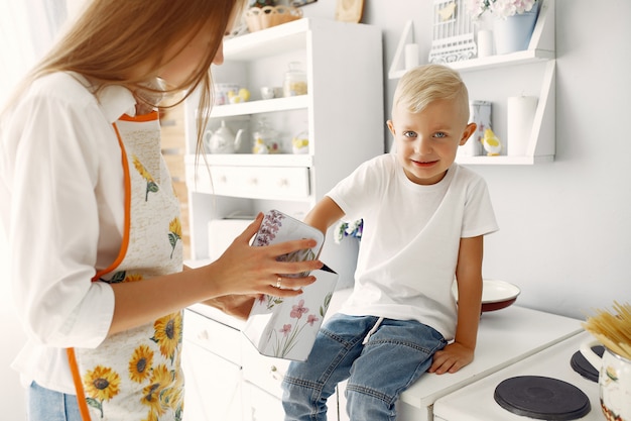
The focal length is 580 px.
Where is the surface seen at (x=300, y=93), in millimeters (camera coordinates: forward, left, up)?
(2121, 54, 429)

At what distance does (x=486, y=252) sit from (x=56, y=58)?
1.43 meters

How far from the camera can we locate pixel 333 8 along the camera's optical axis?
7.29ft

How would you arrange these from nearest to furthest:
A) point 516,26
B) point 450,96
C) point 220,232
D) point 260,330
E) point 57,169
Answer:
point 57,169, point 260,330, point 450,96, point 516,26, point 220,232

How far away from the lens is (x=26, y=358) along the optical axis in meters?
0.85

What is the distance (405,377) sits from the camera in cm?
118

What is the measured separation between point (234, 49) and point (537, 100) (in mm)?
1237

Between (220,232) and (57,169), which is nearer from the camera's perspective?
(57,169)

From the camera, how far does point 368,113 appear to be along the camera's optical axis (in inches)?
80.2

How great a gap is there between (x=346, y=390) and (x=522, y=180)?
2.88 feet

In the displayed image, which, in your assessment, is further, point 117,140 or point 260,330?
point 260,330

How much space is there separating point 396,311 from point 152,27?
0.85 m

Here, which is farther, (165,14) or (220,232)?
(220,232)

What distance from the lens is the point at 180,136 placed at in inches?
108

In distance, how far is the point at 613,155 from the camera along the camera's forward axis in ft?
4.90

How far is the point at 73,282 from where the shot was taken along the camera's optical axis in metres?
0.69

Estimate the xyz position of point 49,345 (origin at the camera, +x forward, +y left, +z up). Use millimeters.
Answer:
(756, 348, -177)

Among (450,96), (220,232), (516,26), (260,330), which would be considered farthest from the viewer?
(220,232)

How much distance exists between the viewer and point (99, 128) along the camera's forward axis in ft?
2.41

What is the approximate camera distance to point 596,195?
154 centimetres

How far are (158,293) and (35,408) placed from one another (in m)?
0.26

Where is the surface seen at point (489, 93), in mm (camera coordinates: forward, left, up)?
(1751, -527, 354)

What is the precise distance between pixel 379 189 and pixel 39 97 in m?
0.88
